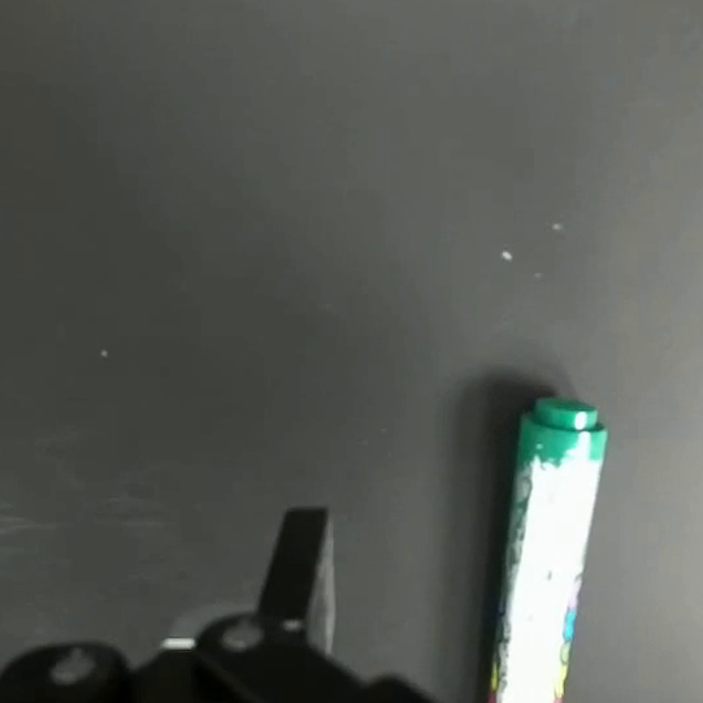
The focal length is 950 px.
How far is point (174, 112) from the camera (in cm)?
21.2
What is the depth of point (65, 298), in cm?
22.0
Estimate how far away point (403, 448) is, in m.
0.23
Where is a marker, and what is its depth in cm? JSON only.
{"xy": [546, 577], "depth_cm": 22.2}
